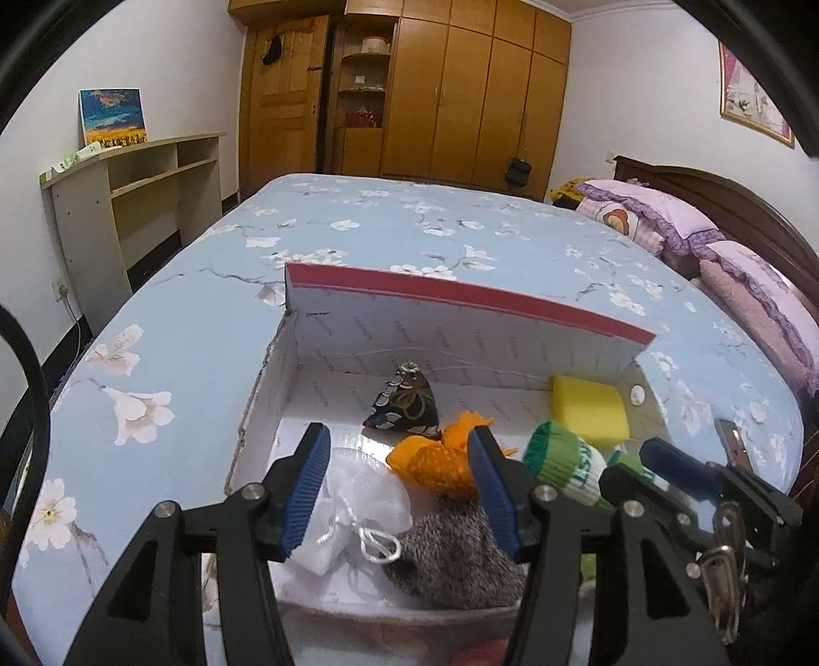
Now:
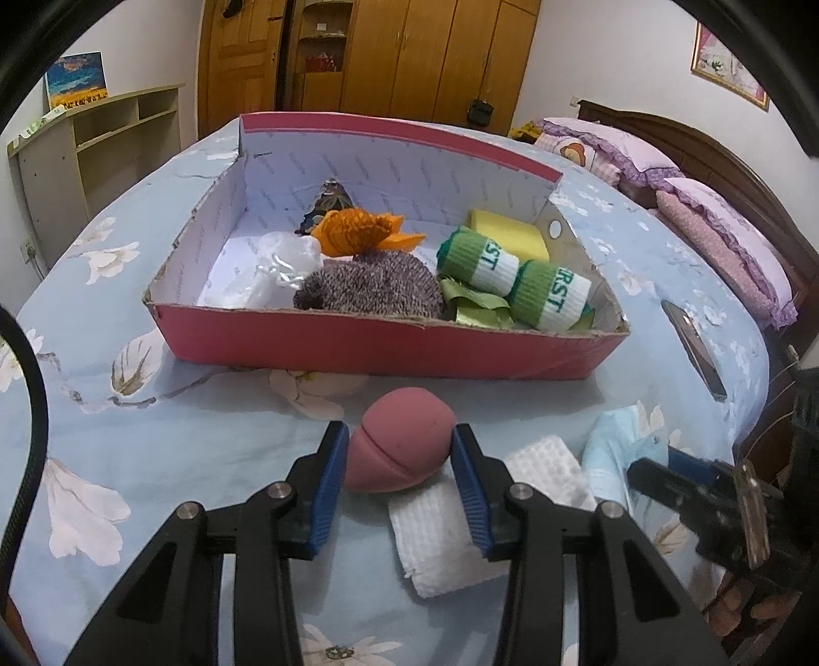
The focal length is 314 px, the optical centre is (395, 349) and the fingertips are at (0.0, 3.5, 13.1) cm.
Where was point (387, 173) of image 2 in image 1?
[471, 344]
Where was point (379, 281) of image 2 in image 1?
[474, 545]
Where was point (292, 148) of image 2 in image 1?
[356, 311]
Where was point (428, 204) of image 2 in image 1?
[511, 371]
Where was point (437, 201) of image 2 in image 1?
[521, 369]
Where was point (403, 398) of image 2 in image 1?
out of view
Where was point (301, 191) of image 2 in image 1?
[366, 356]
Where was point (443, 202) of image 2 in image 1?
[527, 370]
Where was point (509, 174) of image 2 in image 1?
[601, 341]
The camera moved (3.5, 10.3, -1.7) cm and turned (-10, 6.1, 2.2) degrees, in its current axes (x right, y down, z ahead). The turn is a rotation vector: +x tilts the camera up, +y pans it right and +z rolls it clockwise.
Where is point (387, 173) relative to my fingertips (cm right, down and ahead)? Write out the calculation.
In image 1: (471, 344)
Lens distortion: too large to triangulate
Estimated depth ≈ 23.0 cm
Right of the camera ≈ -0.7 cm
Down from the camera ≈ -14.6 cm
Offset = (right, down, depth) − fingertips = (-0.7, -14.6, 23.0) − (0.0, 3.5, 13.1) = (-0.7, -18.1, 9.9) cm
Would the fingertips close on that exact spot? no
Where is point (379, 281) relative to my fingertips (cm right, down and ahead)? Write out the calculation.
In image 1: (474, 545)
Lens distortion: too large to triangulate
Estimated depth ≈ 15.7 cm
Right of the camera = (x − centre x) × depth / focal length = (379 − 395) × 15.7 / 314 = -0.8 cm
Down from the camera = (y − centre y) × depth / focal length = (281 − 349) × 15.7 / 314 = -3.4 cm
Offset = (right, down, depth) − fingertips = (-0.8, -3.4, 15.7) − (0.0, 3.5, 13.1) = (-0.8, -6.9, 2.6) cm
Would the fingertips close on that exact spot? no
